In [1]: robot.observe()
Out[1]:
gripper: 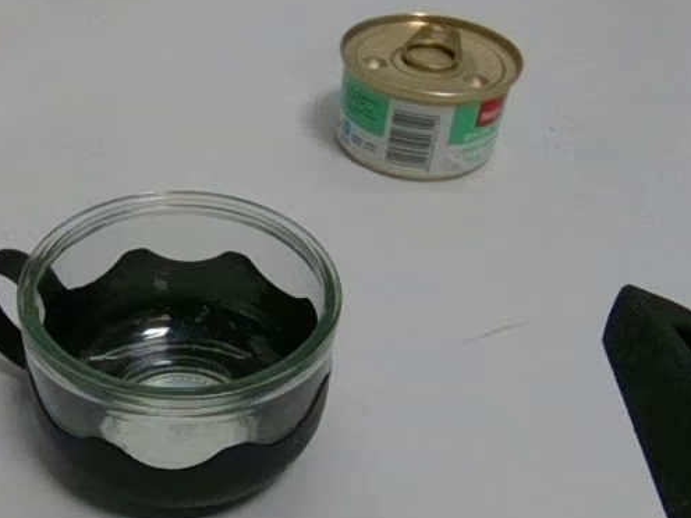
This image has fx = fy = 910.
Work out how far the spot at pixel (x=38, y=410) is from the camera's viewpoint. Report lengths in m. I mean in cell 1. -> 0.206
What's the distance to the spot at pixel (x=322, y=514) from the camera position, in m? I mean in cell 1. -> 0.223
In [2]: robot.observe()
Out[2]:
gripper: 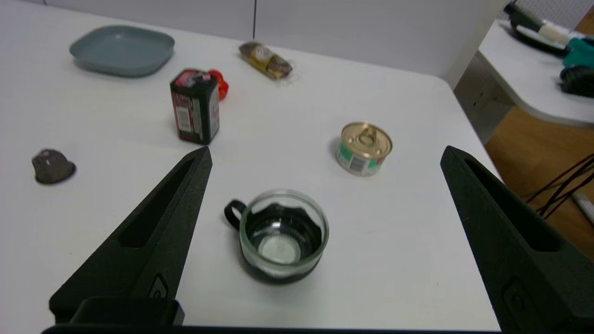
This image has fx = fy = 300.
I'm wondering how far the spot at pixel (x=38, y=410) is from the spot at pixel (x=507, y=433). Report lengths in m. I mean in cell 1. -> 0.126
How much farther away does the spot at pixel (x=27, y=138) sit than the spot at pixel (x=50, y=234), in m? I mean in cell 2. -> 0.073
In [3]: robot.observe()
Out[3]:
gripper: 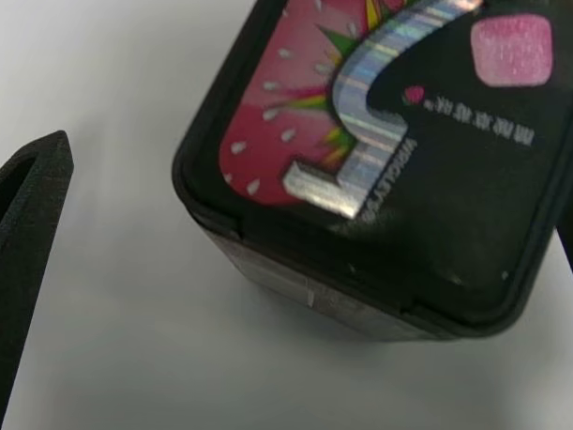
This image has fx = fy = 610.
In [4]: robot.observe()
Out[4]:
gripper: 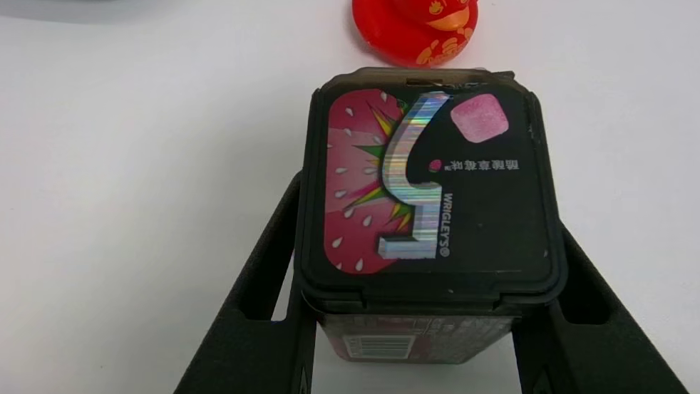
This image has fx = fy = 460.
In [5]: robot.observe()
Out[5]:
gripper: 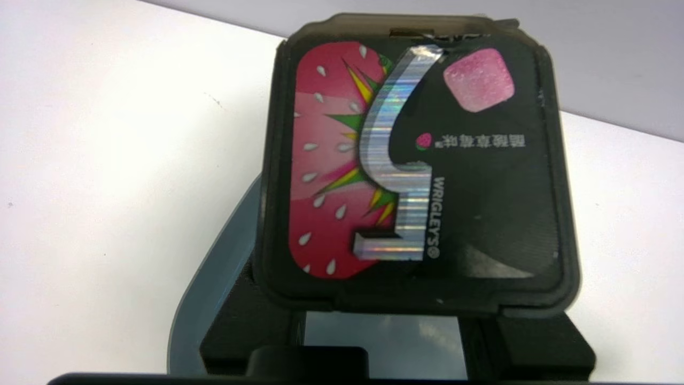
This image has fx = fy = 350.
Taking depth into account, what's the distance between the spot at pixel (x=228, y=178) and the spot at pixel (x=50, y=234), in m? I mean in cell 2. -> 0.170
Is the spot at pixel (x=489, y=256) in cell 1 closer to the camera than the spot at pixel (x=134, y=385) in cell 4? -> no
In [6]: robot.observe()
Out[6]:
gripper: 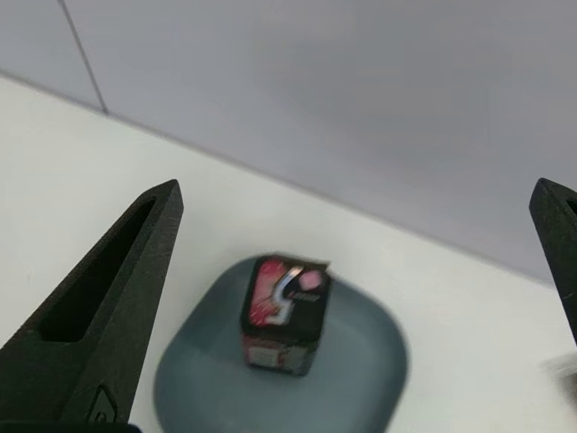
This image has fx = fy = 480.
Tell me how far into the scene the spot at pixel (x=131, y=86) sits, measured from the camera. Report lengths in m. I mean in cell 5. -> 0.209
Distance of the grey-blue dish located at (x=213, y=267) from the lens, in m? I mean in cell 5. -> 0.153
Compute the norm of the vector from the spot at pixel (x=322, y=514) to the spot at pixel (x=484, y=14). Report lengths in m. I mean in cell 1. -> 0.324
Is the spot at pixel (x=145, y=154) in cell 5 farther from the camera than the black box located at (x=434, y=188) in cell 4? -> yes
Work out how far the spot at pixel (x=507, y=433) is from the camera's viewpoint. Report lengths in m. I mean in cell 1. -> 0.254
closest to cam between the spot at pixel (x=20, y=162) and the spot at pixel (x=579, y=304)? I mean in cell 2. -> spot at pixel (x=579, y=304)
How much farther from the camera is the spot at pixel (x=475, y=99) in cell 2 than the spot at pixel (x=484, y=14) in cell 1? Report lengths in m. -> 0.433
